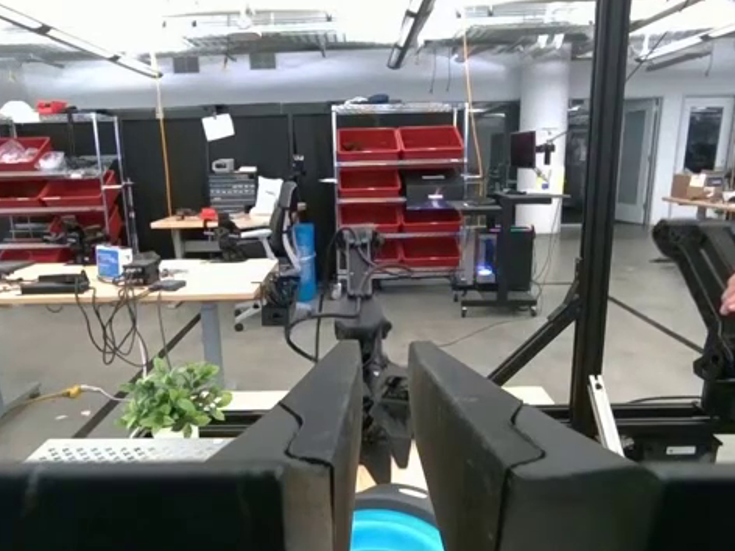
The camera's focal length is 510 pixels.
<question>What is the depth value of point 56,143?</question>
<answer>450.8 cm.</answer>
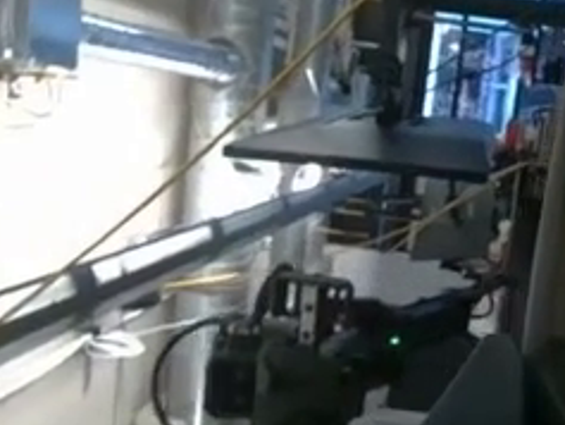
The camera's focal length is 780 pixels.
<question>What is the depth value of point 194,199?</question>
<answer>439.9 cm.</answer>
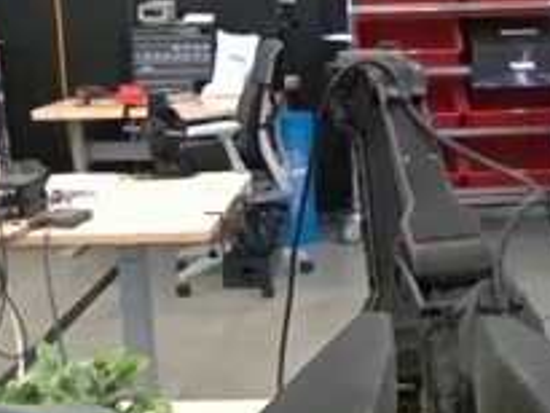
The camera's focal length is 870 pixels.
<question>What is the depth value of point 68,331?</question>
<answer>350.4 cm.</answer>
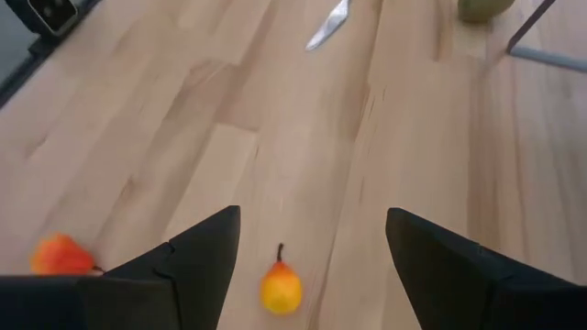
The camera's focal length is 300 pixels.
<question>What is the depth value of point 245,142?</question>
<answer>28.1 cm.</answer>
